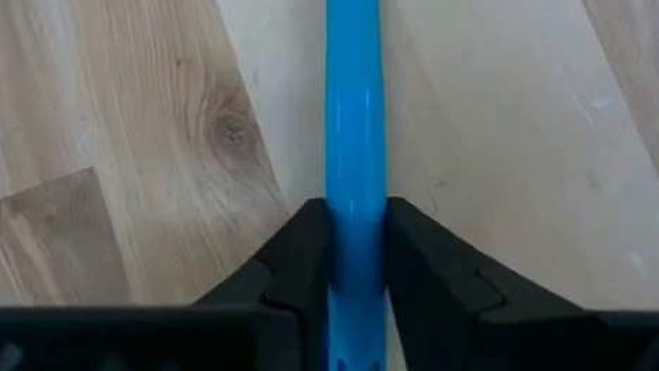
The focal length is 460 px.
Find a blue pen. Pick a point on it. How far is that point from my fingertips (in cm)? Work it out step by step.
Where the fingertips would meet: at (361, 222), depth ≈ 11.0 cm
Blue pen: at (351, 96), depth ≈ 10.2 cm
Ahead = object depth - fingertip depth = 10.2 - 11.0 = -0.8 cm
Right of the fingertips ≈ -0.3 cm
Down from the fingertips ≈ -2.9 cm
Straight-line distance = sqrt(ahead^2 + right^2 + down^2) = sqrt((-0.8)^2 + (-0.3)^2 + (-2.9)^2) = 3.0 cm
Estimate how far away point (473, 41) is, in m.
0.12
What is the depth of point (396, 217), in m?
0.09
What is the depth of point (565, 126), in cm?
11.2
